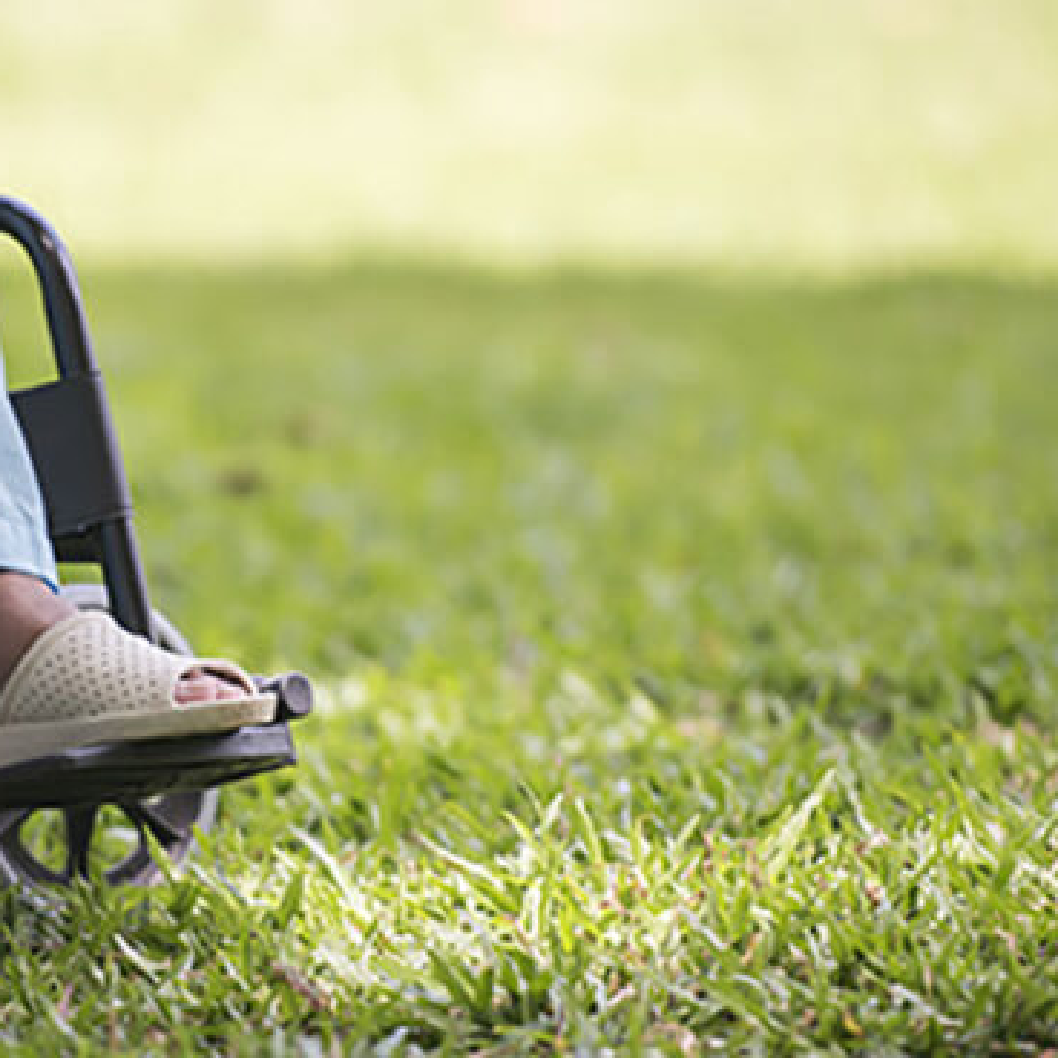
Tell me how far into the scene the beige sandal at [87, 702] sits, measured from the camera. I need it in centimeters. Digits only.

187.1

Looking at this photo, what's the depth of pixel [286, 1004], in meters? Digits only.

1.880

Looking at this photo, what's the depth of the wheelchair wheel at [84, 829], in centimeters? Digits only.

217.4

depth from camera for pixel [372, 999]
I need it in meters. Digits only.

1.865

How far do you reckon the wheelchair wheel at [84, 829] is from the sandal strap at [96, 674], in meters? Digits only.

0.317

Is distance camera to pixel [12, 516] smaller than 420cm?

yes

